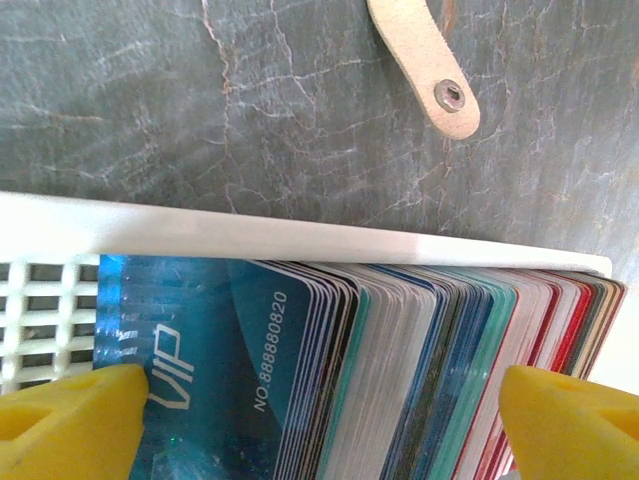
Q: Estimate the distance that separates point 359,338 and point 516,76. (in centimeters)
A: 14.3 centimeters
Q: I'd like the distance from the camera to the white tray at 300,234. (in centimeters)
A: 7.6 centimeters
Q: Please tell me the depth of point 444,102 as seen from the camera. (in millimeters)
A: 110 millimeters
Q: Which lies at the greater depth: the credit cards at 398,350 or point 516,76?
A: point 516,76
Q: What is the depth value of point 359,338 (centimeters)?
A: 8.0 centimeters
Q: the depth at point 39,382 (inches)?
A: 3.7 inches
